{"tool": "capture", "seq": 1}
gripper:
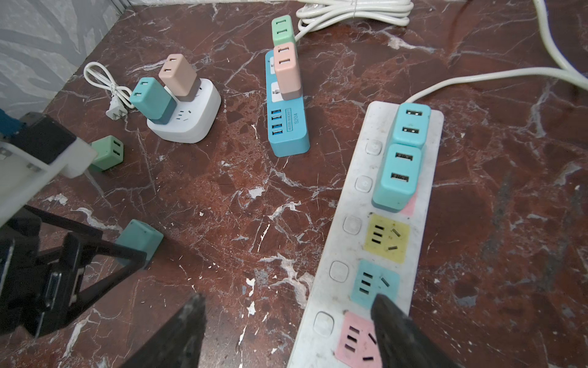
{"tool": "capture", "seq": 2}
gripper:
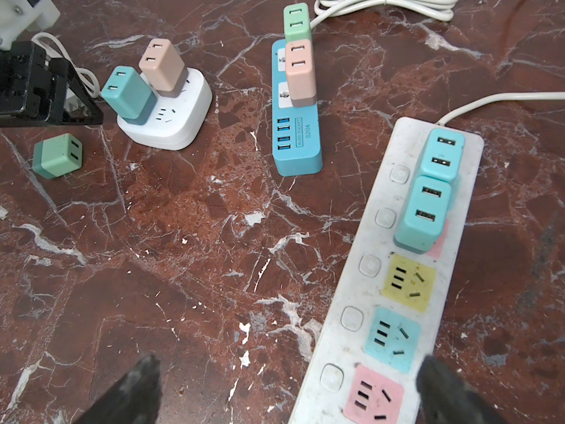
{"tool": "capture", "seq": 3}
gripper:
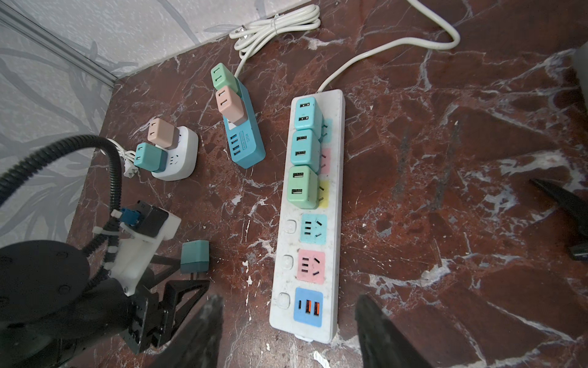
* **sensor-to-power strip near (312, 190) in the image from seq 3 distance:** 24.3 cm
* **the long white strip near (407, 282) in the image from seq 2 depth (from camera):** 23.4 cm
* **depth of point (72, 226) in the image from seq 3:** 56.7 cm
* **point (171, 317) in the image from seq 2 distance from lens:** 29.0 cm
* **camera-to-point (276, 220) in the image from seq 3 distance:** 32.1 cm
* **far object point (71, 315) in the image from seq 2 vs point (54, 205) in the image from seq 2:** point (54, 205) in the image from seq 2
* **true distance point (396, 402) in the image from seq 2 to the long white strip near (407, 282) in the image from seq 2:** 7.9 cm
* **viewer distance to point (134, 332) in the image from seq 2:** 29.2 cm
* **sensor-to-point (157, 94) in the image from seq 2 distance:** 35.2 cm
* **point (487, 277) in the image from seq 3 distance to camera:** 20.9 cm
